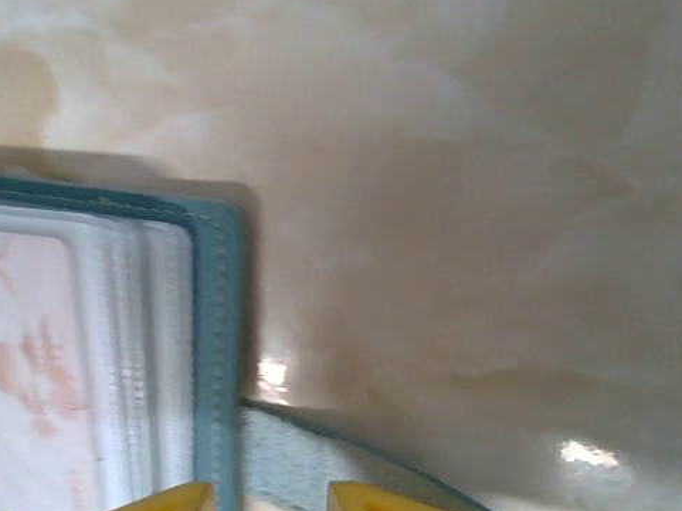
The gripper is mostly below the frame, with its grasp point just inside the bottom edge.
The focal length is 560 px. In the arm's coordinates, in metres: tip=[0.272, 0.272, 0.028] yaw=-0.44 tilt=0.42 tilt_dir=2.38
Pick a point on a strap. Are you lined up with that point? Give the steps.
Strap: pixel (367, 469)
Where the gripper would land: (307, 450)
Offset right in the image ≈ 0.013 m
Offset up in the image ≈ -0.001 m
Image right, in the arm's axes = (cos(yaw), sin(yaw)) = (cos(-0.44), sin(-0.44)) = (0.905, -0.426)
Image up, in the arm's axes = (-sin(yaw), cos(yaw)) = (0.426, 0.905)
Move = offset right × image right + offset up × image up = 0.013 × (0.905, -0.426) + (-0.001) × (0.426, 0.905) = (0.011, -0.006) m
Goal = tip + move = (0.272, 0.272) + (0.011, -0.006) = (0.283, 0.266) m
Distance to move = √(0.011² + (-0.006)²) = 0.013 m
Lined up (within 0.02 m)? 0.013 < 0.02, so yes
